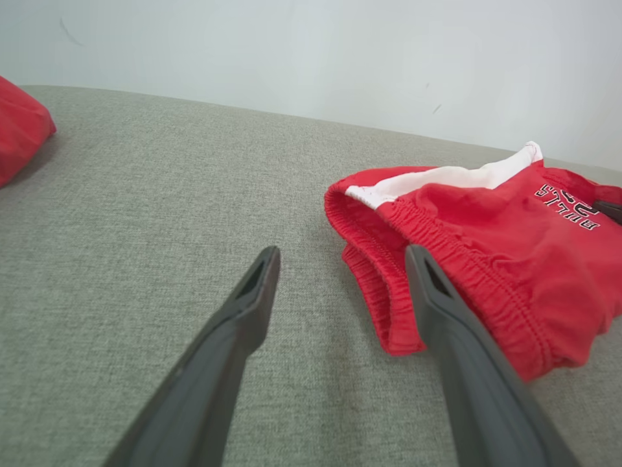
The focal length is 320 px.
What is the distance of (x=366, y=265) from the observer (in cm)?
16.0

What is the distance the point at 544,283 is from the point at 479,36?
0.513 metres

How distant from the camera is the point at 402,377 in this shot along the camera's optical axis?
5.33 inches

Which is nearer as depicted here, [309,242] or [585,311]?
[585,311]

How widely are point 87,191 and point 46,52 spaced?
0.413m

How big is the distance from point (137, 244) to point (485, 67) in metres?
0.579

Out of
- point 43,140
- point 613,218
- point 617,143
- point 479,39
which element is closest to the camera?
point 43,140

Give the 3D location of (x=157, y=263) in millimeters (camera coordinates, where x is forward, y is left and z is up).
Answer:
(162, 76, -15)

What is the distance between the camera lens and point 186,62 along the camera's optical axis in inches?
18.69

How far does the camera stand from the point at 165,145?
24.9 cm

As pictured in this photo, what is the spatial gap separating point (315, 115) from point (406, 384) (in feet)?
1.564

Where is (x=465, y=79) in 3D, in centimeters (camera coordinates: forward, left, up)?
(51.3, -25.9, 25.9)

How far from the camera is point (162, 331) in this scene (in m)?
0.137

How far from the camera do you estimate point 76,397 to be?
115 mm

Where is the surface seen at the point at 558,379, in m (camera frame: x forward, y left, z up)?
(0.145, -0.127, -0.075)

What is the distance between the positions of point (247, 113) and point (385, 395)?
0.309 m

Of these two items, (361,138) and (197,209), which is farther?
(361,138)

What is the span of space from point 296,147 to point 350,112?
29.3cm

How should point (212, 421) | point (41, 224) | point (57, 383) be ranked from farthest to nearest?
point (41, 224)
point (57, 383)
point (212, 421)

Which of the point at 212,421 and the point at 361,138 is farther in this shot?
the point at 361,138

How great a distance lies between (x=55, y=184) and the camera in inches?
7.73

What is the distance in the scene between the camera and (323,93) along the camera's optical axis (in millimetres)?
514

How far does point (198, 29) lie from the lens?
45.4cm
